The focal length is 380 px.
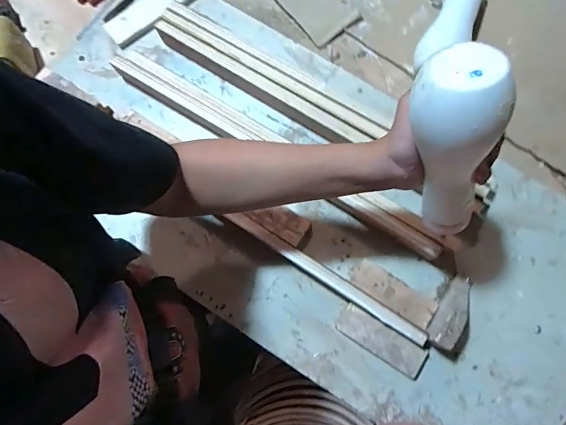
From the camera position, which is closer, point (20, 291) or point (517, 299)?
point (20, 291)

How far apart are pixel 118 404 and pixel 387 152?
259 mm

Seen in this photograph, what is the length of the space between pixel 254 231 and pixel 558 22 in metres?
0.509

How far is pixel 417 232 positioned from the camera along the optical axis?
0.422 meters

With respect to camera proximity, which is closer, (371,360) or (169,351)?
(169,351)

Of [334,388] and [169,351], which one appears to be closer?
[169,351]

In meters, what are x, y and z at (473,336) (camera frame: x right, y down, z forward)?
(0.218, 0.142, 0.422)

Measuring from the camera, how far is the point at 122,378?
0.267m

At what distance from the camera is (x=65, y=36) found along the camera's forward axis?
0.566 meters

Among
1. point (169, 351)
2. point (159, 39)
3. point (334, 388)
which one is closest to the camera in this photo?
point (169, 351)

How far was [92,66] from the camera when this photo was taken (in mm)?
537

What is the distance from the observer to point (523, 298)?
1.400ft

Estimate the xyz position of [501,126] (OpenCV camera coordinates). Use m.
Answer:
(0.141, -0.055, 0.235)

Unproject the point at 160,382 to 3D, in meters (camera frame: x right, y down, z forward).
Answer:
(-0.108, 0.151, 0.353)

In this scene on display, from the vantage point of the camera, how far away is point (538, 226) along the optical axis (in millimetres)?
447

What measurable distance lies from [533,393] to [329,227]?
0.295 meters

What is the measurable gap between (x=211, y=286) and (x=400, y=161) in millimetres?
270

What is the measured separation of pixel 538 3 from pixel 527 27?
4.5 cm

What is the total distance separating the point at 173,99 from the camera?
0.484m

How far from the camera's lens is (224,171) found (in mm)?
338

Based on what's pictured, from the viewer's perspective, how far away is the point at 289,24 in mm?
557

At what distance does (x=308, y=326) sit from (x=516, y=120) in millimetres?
375

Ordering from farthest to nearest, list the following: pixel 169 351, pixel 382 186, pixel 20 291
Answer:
pixel 169 351, pixel 382 186, pixel 20 291
